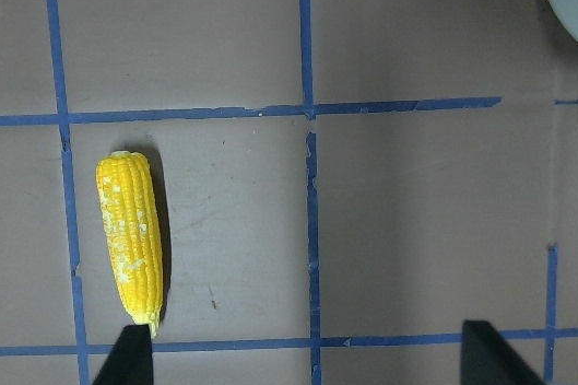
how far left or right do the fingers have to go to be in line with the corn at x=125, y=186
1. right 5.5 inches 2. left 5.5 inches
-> 2. left 5.5 inches
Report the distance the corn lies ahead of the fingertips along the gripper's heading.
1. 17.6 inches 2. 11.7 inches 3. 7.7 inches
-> 2. 11.7 inches
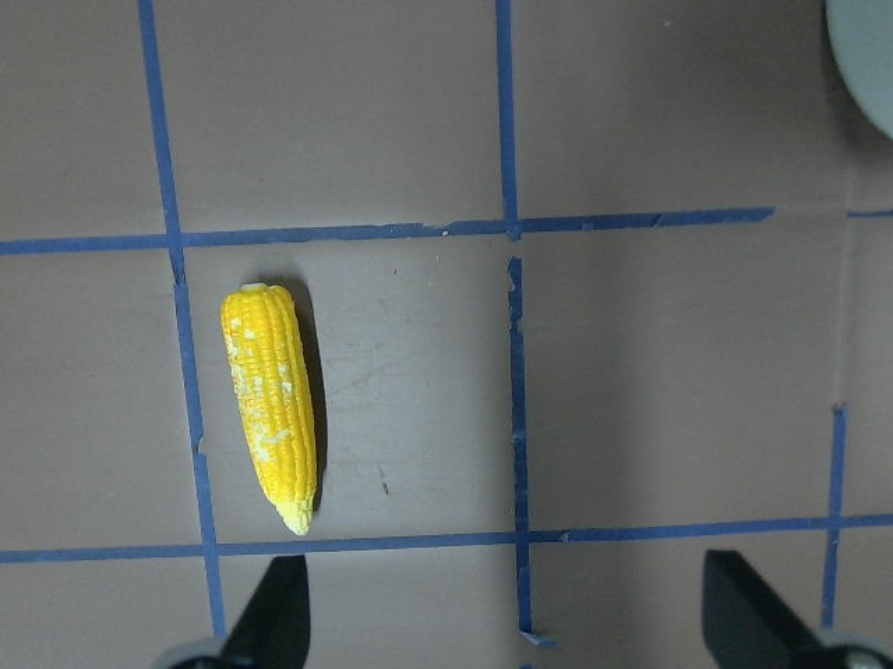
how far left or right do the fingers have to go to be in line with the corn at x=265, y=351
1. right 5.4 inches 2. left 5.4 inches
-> 2. left 5.4 inches
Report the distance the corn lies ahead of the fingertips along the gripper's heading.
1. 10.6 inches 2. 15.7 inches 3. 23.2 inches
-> 1. 10.6 inches
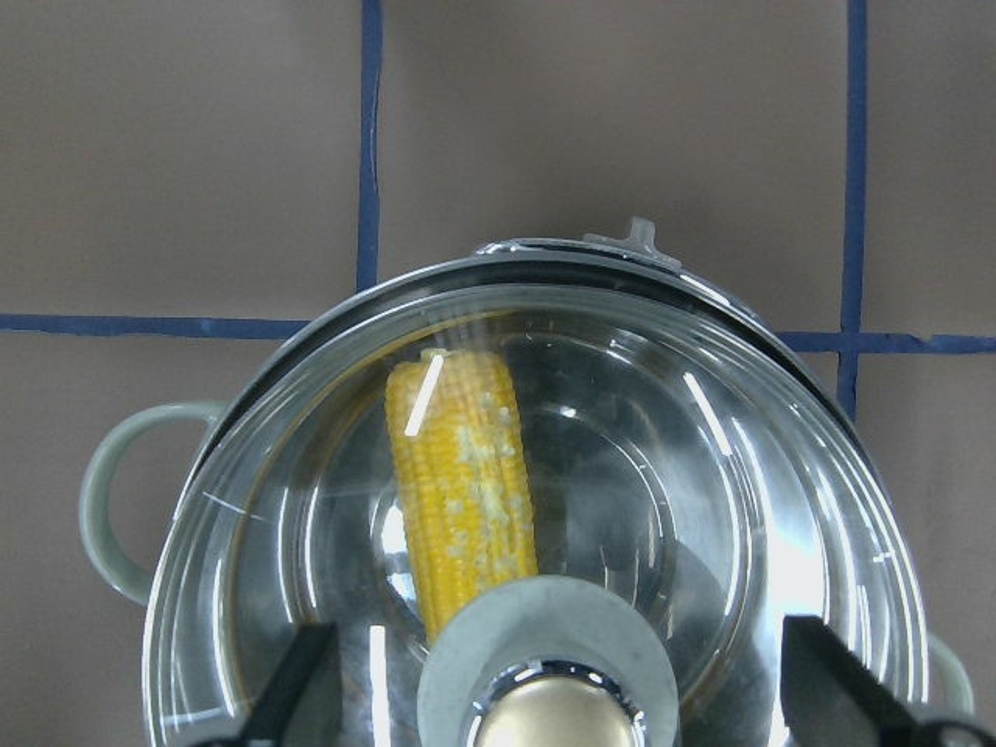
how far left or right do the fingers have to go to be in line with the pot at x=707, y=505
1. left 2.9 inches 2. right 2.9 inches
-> 2. right 2.9 inches
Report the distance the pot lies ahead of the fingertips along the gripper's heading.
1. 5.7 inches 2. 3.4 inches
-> 1. 5.7 inches
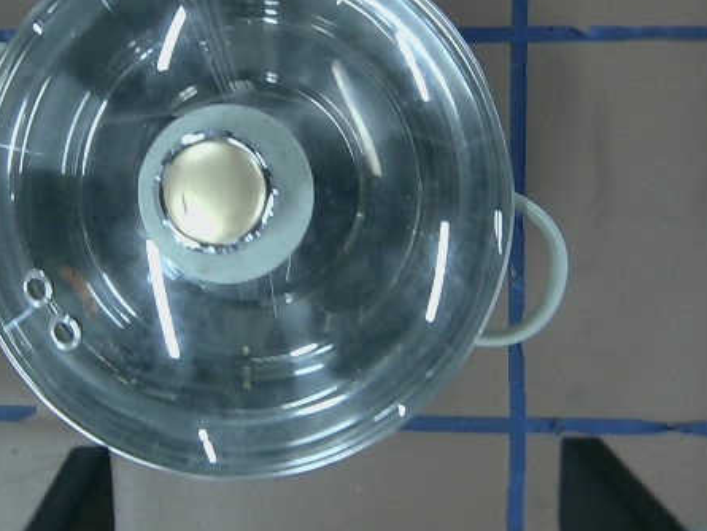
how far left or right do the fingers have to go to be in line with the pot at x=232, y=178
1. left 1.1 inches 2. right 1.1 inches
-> 1. left 1.1 inches
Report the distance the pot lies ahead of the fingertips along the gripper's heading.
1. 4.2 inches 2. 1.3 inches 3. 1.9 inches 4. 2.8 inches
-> 1. 4.2 inches
